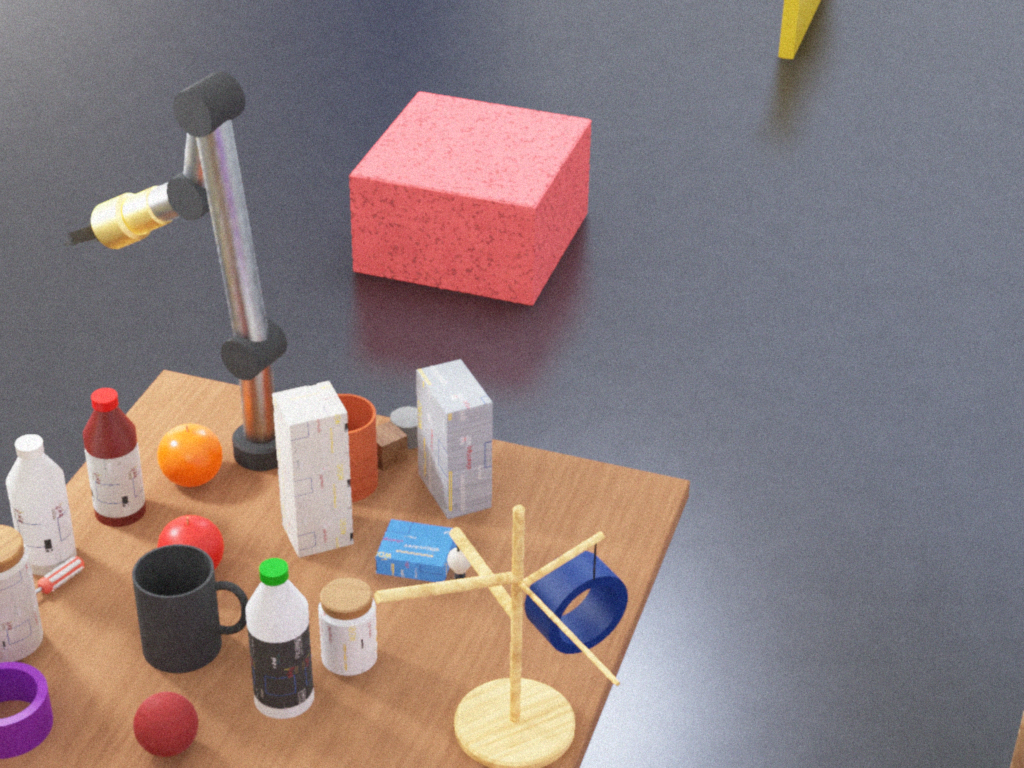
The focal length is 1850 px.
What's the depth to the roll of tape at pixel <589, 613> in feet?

Approximately 6.6 ft.

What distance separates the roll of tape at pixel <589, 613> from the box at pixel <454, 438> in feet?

Approximately 1.0 ft.

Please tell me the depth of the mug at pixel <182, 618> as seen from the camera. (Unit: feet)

Roughly 6.6 ft from the viewpoint.

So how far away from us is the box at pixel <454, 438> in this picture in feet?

Roughly 7.2 ft.

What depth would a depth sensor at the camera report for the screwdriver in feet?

It's roughly 7.1 ft from the lens.

